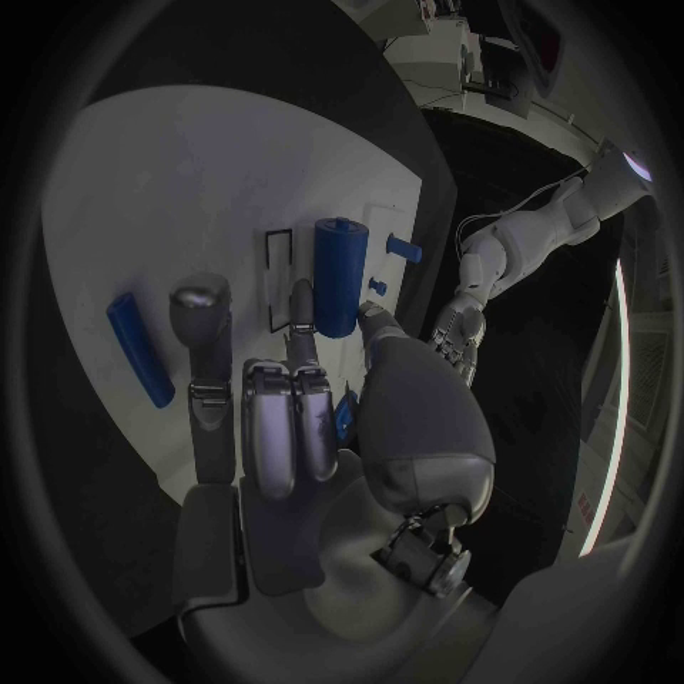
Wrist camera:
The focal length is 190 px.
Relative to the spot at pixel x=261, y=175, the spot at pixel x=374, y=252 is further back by 11 centimetres.
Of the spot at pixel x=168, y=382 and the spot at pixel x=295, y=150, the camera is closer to the spot at pixel x=168, y=382.
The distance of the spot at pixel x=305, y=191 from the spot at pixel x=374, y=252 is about 11 centimetres.
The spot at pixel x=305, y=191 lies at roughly 12 centimetres from the camera.
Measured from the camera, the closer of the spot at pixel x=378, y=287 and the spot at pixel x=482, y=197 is the spot at pixel x=378, y=287.
